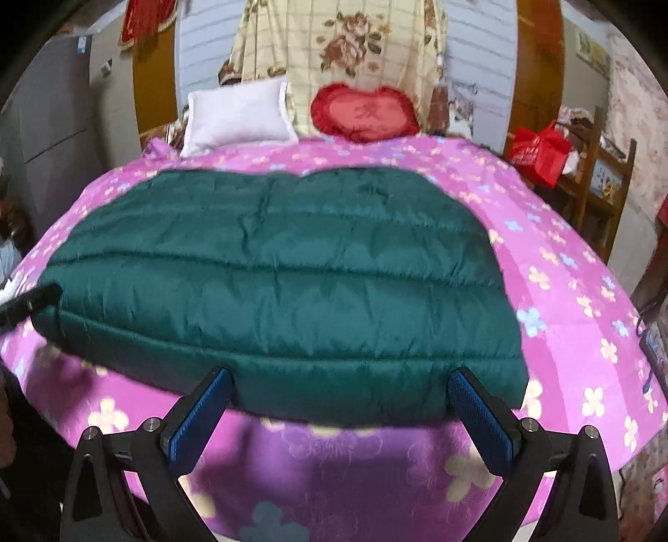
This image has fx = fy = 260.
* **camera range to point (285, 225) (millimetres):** 144
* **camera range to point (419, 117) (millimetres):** 856
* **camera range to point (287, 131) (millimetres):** 773
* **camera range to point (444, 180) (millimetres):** 477
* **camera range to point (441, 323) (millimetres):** 117
